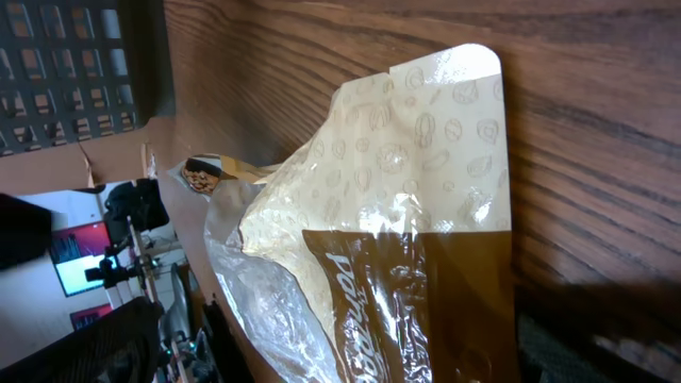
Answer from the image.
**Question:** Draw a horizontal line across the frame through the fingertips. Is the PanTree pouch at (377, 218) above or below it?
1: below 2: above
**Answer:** 2

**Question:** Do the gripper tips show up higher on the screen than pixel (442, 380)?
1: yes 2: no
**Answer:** 1

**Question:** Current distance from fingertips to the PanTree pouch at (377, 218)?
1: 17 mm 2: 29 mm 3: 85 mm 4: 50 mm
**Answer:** 2

